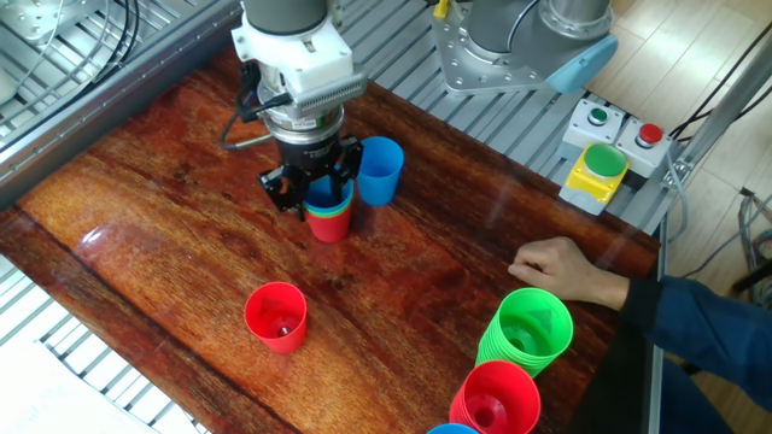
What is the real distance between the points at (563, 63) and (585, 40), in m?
0.05
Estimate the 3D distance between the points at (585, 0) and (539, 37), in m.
0.10
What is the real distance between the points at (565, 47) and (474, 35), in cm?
20.0
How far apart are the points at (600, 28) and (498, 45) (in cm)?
19.5
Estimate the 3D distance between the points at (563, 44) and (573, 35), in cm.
2.0
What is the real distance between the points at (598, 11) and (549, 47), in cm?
8.9
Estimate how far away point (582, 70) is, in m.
0.86
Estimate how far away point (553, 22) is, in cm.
83.1
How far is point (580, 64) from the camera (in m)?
0.85
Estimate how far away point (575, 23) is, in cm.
81.3
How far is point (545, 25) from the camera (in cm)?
84.2
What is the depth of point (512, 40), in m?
0.92
